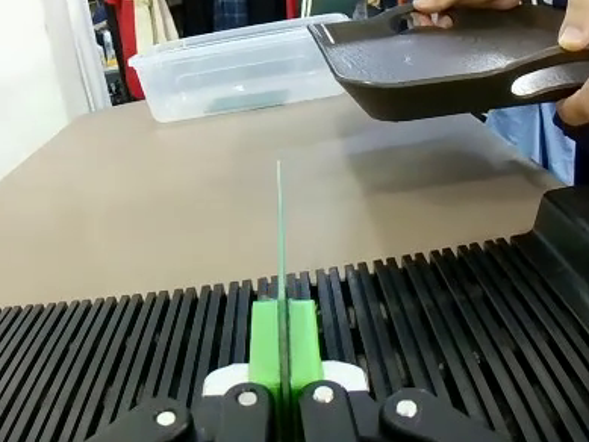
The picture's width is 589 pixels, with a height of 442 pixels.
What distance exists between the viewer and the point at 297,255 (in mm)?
353

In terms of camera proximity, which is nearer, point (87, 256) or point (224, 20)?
point (87, 256)

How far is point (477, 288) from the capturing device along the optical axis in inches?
10.21

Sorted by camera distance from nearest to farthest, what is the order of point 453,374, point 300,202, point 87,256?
point 453,374 → point 87,256 → point 300,202

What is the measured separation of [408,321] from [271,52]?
21.44 inches

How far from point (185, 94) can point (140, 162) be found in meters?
0.18

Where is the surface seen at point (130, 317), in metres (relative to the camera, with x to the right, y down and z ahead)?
(-0.086, 0.052, 0.277)

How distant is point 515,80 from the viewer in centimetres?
30.5

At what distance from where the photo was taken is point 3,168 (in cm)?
189.0

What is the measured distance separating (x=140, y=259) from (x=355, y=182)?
0.19 m

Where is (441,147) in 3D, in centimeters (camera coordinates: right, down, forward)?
(14.0, -6.8, 50.2)

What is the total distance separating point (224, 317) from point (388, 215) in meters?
0.17

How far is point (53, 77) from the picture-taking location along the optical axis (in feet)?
5.92

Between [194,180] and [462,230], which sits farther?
[194,180]

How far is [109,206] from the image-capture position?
49.4 cm

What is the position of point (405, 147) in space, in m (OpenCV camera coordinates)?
(0.107, -0.070, 0.519)

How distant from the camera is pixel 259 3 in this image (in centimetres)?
179.8

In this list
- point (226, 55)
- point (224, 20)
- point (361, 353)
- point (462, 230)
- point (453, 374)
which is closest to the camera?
point (453, 374)

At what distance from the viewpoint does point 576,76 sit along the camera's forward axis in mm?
293

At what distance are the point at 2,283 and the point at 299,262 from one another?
8.90 inches

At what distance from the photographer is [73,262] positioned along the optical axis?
391mm

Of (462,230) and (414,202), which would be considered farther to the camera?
(414,202)

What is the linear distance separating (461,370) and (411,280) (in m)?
0.08
